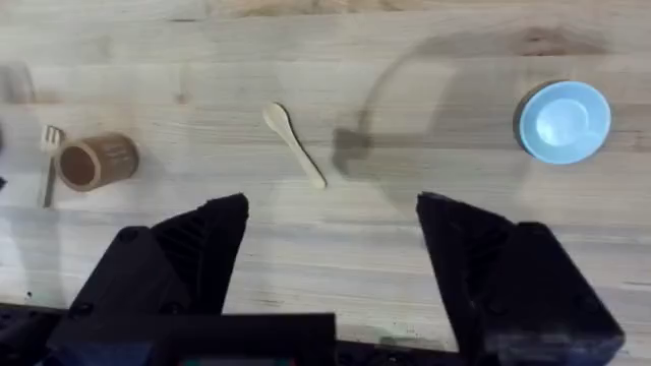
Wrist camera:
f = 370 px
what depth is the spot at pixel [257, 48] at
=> 401 millimeters
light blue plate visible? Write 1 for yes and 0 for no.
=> 1
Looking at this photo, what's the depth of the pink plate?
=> pink plate not visible
